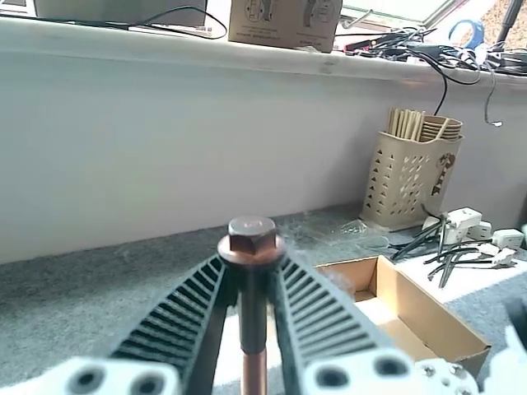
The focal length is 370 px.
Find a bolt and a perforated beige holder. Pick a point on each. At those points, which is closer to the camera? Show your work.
Bolt: pixel (251, 234), depth ~ 12.0 cm
Perforated beige holder: pixel (410, 170), depth ~ 59.7 cm
Depths: 12.0 < 59.7
Closer: bolt
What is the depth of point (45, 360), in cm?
32.1
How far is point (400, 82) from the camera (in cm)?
66.9
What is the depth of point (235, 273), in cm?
12.1
